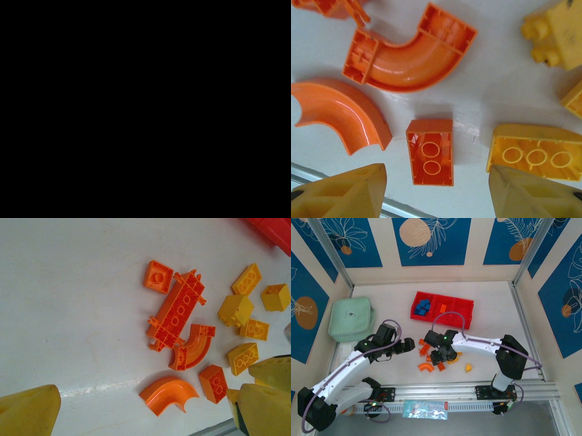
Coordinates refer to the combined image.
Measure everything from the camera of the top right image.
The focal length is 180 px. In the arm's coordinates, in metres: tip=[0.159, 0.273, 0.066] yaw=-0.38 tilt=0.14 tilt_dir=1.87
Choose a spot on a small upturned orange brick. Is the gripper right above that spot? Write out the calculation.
Small upturned orange brick: pixel (429, 152)
Where the gripper would land: (442, 140)
Offset right in the picture ≈ -0.009 m
Offset up in the picture ≈ -0.010 m
Picture right, in the arm's axes = (cos(yaw), sin(yaw)) = (cos(-0.38), sin(-0.38)) = (0.929, -0.371)
Picture up, in the arm's axes = (-sin(yaw), cos(yaw)) = (0.371, 0.929)
Move = offset right * picture right + offset up * picture up = -0.009 * (0.929, -0.371) + (-0.010) * (0.371, 0.929) = (-0.012, -0.006) m
New position = tip + move = (0.159, 0.273) + (-0.012, -0.006) = (0.147, 0.267) m
Distance to move = sqrt((-0.012)^2 + (-0.006)^2) = 0.013 m
Lined up (within 0.02 m)? 0.013 < 0.02, so yes
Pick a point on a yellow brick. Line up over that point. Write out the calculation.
Yellow brick: pixel (537, 152)
Where the gripper would land: (442, 140)
Offset right in the picture ≈ 0.065 m
Offset up in the picture ≈ -0.005 m
Picture right, in the arm's axes = (cos(yaw), sin(yaw)) = (cos(-0.38), sin(-0.38)) = (0.929, -0.371)
Picture up, in the arm's axes = (-sin(yaw), cos(yaw)) = (0.371, 0.929)
Move = offset right * picture right + offset up * picture up = 0.065 * (0.929, -0.371) + (-0.005) * (0.371, 0.929) = (0.059, -0.029) m
New position = tip + move = (0.159, 0.273) + (0.059, -0.029) = (0.218, 0.244) m
Distance to move = sqrt(0.059^2 + (-0.029)^2) = 0.066 m
Lined up to begin with (within 0.02 m)? 0.066 >= 0.02, so no
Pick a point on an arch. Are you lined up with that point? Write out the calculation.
Arch: pixel (340, 113)
Where the gripper would land: (442, 140)
Offset right in the picture ≈ -0.077 m
Offset up in the picture ≈ 0.015 m
Picture right, in the arm's axes = (cos(yaw), sin(yaw)) = (cos(-0.38), sin(-0.38)) = (0.929, -0.371)
Picture up, in the arm's axes = (-sin(yaw), cos(yaw)) = (0.371, 0.929)
Move = offset right * picture right + offset up * picture up = -0.077 * (0.929, -0.371) + 0.015 * (0.371, 0.929) = (-0.066, 0.043) m
New position = tip + move = (0.159, 0.273) + (-0.066, 0.043) = (0.093, 0.316) m
Distance to move = sqrt((-0.066)^2 + 0.043^2) = 0.079 m
Lined up (within 0.02 m)? 0.079 >= 0.02, so no
